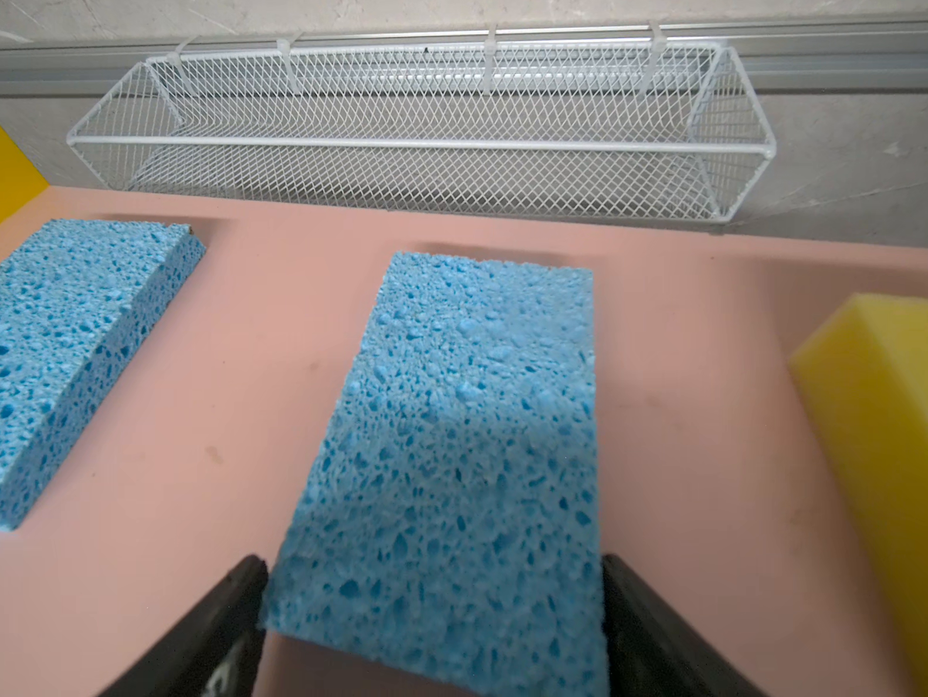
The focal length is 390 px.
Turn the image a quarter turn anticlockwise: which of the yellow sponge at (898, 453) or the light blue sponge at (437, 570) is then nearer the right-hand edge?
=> the light blue sponge
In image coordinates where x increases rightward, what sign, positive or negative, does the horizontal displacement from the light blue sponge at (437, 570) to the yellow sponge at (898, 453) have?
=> positive
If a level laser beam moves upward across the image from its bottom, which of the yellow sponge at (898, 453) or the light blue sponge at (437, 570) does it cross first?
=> the light blue sponge
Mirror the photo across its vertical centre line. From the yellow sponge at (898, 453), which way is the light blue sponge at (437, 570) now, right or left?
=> right
